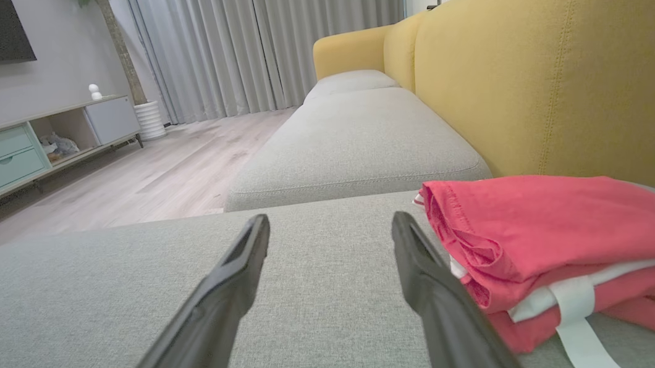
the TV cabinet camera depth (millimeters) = 1798
